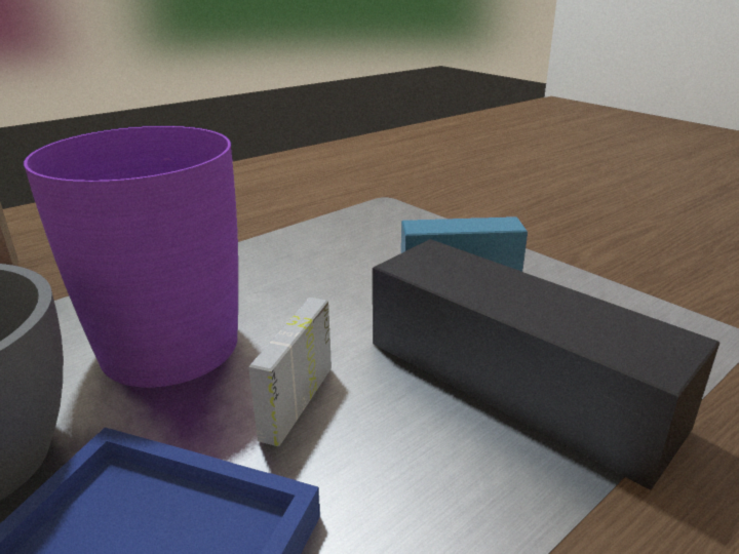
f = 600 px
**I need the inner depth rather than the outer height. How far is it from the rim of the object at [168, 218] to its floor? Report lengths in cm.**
10.6 centimeters.

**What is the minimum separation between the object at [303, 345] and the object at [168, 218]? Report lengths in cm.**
4.0 centimeters.

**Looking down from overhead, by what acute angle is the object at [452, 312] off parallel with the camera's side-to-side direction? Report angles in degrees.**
43 deg.

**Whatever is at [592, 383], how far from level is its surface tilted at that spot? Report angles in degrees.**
90 deg.

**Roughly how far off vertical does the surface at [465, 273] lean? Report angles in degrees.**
90 deg.

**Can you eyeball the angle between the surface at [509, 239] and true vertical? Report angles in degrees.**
0 deg.

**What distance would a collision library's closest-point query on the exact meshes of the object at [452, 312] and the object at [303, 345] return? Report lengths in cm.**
3.0 centimeters.

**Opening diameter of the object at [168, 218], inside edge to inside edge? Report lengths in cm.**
8.7 centimeters.

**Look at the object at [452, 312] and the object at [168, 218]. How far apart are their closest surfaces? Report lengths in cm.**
6.8 centimeters.

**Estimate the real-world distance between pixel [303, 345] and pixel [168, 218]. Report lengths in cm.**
7.9 centimeters.

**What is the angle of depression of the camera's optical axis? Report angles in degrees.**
28 deg.

